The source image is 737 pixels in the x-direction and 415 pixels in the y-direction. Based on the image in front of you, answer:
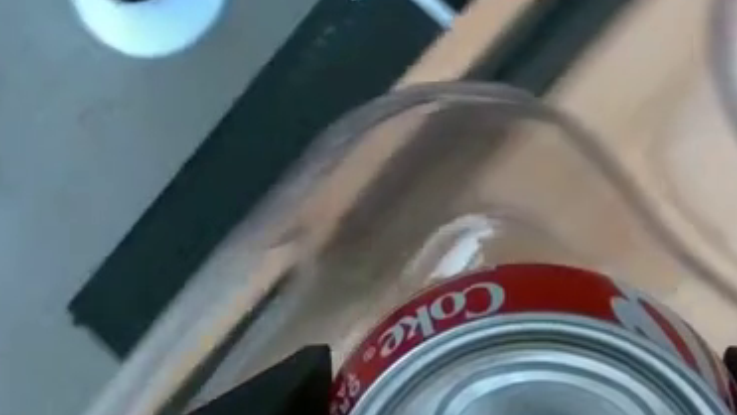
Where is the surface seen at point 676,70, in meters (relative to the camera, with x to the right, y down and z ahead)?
(0.096, -0.043, 0.195)

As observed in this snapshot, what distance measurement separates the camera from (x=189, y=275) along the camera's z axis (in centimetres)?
62.2

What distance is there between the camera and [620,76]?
0.652 ft

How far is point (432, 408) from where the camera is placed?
80 millimetres

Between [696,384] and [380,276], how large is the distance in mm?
144

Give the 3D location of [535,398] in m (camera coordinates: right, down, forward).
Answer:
(0.021, 0.024, 0.077)

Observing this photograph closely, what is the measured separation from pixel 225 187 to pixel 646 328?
1.868 ft

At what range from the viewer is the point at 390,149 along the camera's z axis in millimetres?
198

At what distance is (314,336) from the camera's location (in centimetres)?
21.6

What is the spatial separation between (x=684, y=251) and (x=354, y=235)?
0.342 feet

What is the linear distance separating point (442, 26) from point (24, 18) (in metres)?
0.992

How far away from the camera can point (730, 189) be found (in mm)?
189

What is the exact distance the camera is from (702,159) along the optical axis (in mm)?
192

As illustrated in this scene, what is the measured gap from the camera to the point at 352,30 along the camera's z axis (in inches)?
23.62

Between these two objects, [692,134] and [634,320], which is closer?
[634,320]

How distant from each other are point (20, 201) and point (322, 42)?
88.7 cm

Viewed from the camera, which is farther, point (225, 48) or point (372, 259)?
point (225, 48)

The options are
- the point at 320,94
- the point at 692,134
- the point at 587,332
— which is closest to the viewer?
the point at 587,332

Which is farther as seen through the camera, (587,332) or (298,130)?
(298,130)

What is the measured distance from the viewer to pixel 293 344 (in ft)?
0.710

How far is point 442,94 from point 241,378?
11.4cm

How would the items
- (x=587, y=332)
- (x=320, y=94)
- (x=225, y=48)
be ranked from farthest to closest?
1. (x=225, y=48)
2. (x=320, y=94)
3. (x=587, y=332)

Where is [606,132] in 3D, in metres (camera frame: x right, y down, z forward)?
(0.075, -0.024, 0.199)
